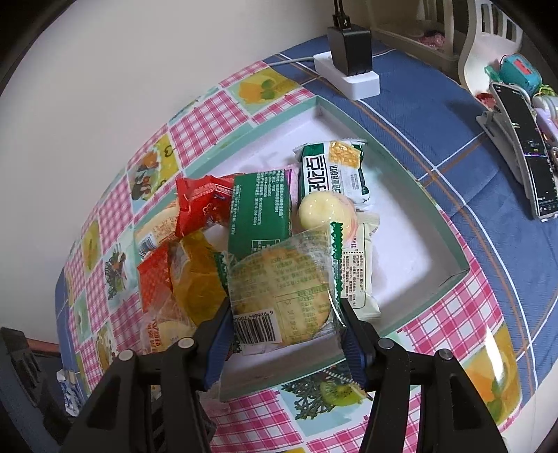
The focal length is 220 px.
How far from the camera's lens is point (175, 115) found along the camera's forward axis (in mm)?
328

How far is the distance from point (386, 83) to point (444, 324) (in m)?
0.30

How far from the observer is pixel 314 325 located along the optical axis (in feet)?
0.32

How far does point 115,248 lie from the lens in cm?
30.3

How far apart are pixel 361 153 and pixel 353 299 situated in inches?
4.95

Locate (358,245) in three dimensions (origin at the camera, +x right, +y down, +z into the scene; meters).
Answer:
(0.057, 0.001, 0.154)

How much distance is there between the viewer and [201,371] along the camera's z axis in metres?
0.06

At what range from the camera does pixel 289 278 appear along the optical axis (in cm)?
10.1

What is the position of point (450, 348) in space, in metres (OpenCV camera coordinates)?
(0.140, 0.087, 0.122)

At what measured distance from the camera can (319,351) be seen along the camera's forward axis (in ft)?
0.52

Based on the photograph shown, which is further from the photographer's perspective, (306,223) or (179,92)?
(179,92)

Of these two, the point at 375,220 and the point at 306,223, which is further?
the point at 375,220

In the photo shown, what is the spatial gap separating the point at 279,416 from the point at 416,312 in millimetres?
153

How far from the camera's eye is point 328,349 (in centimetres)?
15.7

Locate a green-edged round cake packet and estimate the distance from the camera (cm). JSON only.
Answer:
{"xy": [283, 296], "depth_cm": 10.0}

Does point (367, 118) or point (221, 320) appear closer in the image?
point (221, 320)

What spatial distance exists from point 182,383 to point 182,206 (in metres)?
0.18

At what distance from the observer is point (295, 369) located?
0.16 m

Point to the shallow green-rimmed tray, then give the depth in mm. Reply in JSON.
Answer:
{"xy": [450, 240], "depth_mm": 127}
